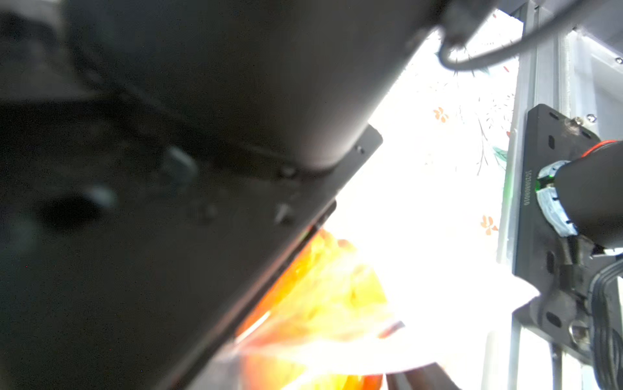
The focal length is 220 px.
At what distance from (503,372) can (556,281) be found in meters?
0.071

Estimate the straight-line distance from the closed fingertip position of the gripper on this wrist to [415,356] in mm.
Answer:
42

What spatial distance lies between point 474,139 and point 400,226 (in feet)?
0.368

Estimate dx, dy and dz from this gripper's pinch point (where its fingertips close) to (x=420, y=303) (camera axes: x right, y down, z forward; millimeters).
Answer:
(66, 11, 38)

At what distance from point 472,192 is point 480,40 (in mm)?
187

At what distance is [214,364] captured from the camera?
64 mm

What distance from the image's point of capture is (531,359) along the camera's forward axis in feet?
0.443

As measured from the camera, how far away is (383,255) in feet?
0.455

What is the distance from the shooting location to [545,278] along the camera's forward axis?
14.7 cm

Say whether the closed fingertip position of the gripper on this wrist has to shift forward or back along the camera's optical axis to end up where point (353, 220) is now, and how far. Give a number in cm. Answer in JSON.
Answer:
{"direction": "forward", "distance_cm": 4.7}

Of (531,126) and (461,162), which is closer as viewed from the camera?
(461,162)

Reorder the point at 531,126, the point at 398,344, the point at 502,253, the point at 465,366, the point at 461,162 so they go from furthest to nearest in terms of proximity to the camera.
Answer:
1. the point at 531,126
2. the point at 461,162
3. the point at 502,253
4. the point at 465,366
5. the point at 398,344

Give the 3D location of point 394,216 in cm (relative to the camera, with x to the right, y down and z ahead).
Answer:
(5.6, 1.4, 14.9)

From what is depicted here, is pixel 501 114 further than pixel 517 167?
Yes

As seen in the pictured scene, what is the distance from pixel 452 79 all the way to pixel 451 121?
0.051m

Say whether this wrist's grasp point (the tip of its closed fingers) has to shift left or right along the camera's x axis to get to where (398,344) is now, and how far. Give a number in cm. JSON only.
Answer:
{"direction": "right", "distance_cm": 2.9}

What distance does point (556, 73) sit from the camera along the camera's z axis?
0.840ft

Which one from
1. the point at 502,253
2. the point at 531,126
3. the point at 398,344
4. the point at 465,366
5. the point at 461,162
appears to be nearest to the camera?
the point at 398,344

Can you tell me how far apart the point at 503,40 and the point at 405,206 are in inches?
10.02

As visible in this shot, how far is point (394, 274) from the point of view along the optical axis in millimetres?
136

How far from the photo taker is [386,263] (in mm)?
137

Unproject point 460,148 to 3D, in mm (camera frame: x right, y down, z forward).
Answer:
(125, -37, 183)

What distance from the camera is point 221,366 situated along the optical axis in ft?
0.229

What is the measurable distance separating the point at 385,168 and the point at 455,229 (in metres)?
0.063

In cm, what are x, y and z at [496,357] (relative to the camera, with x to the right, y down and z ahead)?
(11.1, 9.1, 13.1)

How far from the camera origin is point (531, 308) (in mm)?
138

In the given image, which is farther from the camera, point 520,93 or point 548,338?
point 520,93
